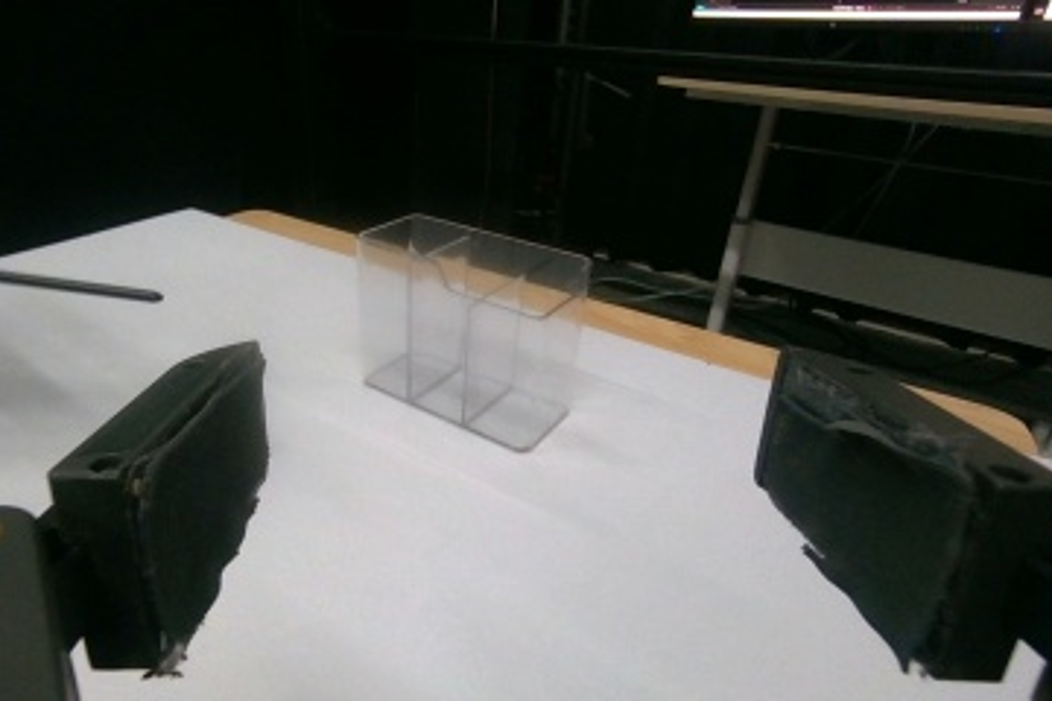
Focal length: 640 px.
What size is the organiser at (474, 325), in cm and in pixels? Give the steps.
Actual size: about 13.2 cm
Edge pixels: (360, 305), (573, 358)
Apparent size = sqrt((573 - 360)^2 + (358 - 305)^2) = 219 px
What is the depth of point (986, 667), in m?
0.067
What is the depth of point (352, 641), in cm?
25.2
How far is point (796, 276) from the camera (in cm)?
157.7
